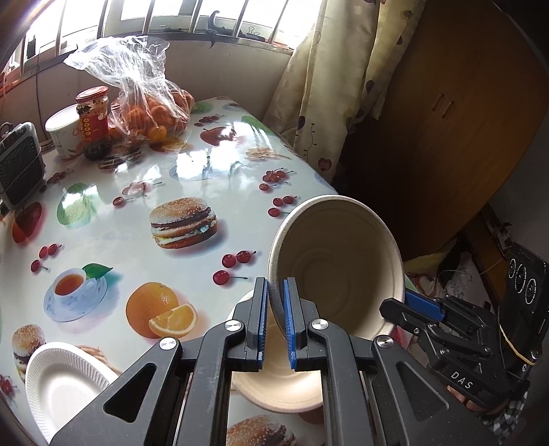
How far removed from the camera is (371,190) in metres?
0.94

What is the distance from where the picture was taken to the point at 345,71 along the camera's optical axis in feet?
1.41

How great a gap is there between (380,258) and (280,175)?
26.7 centimetres

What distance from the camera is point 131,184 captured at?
0.915 feet

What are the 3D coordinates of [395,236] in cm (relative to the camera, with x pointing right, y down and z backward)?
(59.4, 2.9, -90.6)

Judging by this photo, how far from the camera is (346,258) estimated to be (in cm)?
18.8

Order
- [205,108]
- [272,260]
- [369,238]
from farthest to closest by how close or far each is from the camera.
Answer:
[205,108] > [369,238] > [272,260]

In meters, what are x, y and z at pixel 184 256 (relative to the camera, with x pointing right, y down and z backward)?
(-0.110, 0.032, -0.243)

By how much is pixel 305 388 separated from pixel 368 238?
0.16 meters

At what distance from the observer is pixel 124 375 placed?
4.5cm

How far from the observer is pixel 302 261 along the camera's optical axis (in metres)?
0.18

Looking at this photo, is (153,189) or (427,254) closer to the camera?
(153,189)

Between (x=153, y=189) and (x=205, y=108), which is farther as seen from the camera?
(x=205, y=108)

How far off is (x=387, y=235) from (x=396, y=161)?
2.778ft

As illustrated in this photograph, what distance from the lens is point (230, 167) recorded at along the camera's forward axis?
37.0 centimetres

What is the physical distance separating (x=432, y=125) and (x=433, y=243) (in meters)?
0.53

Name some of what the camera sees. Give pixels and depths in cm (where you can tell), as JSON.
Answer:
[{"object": "red-lidded jar", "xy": [93, 123]}, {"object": "curtain", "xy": [326, 85], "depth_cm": 46.5}, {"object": "white cup", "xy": [65, 130]}, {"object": "beige paper bowl", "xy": [340, 264], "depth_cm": 19.0}, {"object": "glossy fruit-print cloth", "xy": [192, 178], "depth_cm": 32.7}, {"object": "small grey heater", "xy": [19, 164]}]

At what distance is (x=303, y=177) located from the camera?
1.321ft
